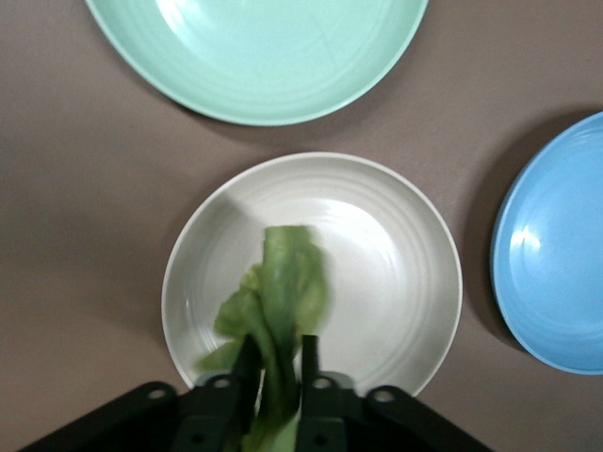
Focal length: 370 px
What's the camera depth reading for the lettuce at (278, 302)? Round it.
Answer: roughly 13 cm
How far back from the lens is the point at (507, 54)? Round it.
Answer: roughly 25 cm
What is the distance between the camera and the point at (105, 70)? Round it.
Answer: roughly 22 cm
